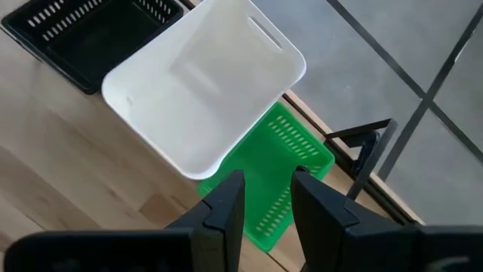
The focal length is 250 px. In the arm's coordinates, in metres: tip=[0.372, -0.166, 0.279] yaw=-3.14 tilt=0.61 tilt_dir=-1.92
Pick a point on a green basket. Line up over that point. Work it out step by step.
Green basket: pixel (279, 146)
Where the gripper would land: (209, 185)
Gap right in the picture: about 0.098 m
Gap up in the picture: about 0.058 m
Picture right, in the arm's axes = (cos(yaw), sin(yaw)) = (cos(-3.14), sin(-3.14)) = (-1.000, -0.002)
Picture up, in the arm's axes = (-sin(yaw), cos(yaw)) = (0.002, -1.000)
Move = gap right * picture right + gap up * picture up = 0.098 * (-1.000, -0.002) + 0.058 * (0.002, -1.000) = (-0.098, -0.058) m
Target = tip + move = (0.372, -0.166) + (-0.098, -0.058) = (0.274, -0.224) m
Length of the move = sqrt((-0.098)^2 + (-0.058)^2) = 0.114 m
Already lined up (within 0.02 m)? 0.114 >= 0.02, so no
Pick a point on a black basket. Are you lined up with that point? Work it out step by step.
Black basket: pixel (81, 34)
Where the gripper would land: (209, 185)
Gap right in the picture: about -0.196 m
Gap up in the picture: about 0.211 m
Picture right, in the arm's axes = (cos(yaw), sin(yaw)) = (cos(-3.14), sin(-3.14)) = (-1.000, -0.002)
Picture up, in the arm's axes = (-sin(yaw), cos(yaw)) = (0.002, -1.000)
Move = gap right * picture right + gap up * picture up = -0.196 * (-1.000, -0.002) + 0.211 * (0.002, -1.000) = (0.196, -0.211) m
Target = tip + move = (0.372, -0.166) + (0.196, -0.211) = (0.568, -0.377) m
Length of the move = sqrt(0.196^2 + (-0.211)^2) = 0.288 m
Lined up (within 0.02 m)? 0.288 >= 0.02, so no
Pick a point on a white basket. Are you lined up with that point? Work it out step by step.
White basket: pixel (193, 89)
Where the gripper would land: (209, 185)
Gap right in the picture: about -0.033 m
Gap up in the picture: about 0.129 m
Picture right, in the arm's axes = (cos(yaw), sin(yaw)) = (cos(-3.14), sin(-3.14)) = (-1.000, -0.002)
Picture up, in the arm's axes = (-sin(yaw), cos(yaw)) = (0.002, -1.000)
Move = gap right * picture right + gap up * picture up = -0.033 * (-1.000, -0.002) + 0.129 * (0.002, -1.000) = (0.033, -0.129) m
Target = tip + move = (0.372, -0.166) + (0.033, -0.129) = (0.405, -0.295) m
Length of the move = sqrt(0.033^2 + (-0.129)^2) = 0.133 m
Lined up (within 0.02 m)? 0.133 >= 0.02, so no
